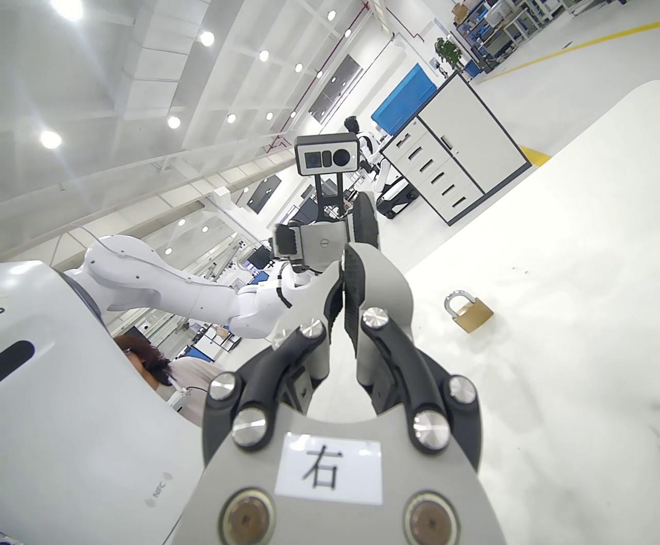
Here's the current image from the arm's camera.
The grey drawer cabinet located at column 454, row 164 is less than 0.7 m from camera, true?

No

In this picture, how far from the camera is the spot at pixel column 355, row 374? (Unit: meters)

Around 0.50 m

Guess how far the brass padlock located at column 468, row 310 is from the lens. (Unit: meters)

Around 0.32 m

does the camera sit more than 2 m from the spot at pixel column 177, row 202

Yes

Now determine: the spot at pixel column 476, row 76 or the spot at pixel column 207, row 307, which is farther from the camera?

The spot at pixel column 476, row 76

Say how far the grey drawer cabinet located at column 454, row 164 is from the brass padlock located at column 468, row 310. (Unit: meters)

Around 1.81 m

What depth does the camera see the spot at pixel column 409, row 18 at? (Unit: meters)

Around 4.82 m

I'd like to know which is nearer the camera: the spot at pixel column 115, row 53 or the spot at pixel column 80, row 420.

The spot at pixel column 80, row 420

